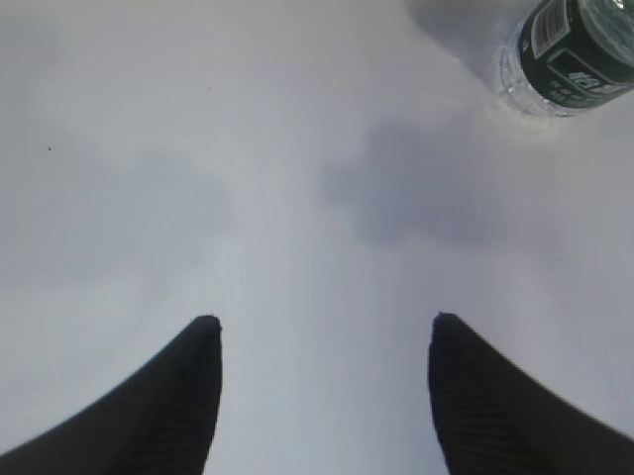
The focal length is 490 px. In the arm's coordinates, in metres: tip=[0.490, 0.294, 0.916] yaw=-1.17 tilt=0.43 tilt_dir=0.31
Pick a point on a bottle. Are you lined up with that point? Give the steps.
Bottle: at (567, 59)
Where the gripper would land: (311, 294)
Offset right in the image ≈ 0.106 m
Offset up in the image ≈ 0.106 m
Image right, in the arm's axes = (cos(yaw), sin(yaw)) = (cos(-1.17), sin(-1.17)) = (0.390, -0.921)
Image up, in the arm's axes = (-sin(yaw), cos(yaw)) = (0.921, 0.390)
Move = offset right * image right + offset up * image up = 0.106 * (0.390, -0.921) + 0.106 * (0.921, 0.390) = (0.139, -0.056) m
Target = tip + move = (0.490, 0.294) + (0.139, -0.056) = (0.629, 0.238) m
Length of the move = sqrt(0.139^2 + (-0.056)^2) = 0.150 m
Lined up (within 0.02 m)? 0.150 >= 0.02, so no
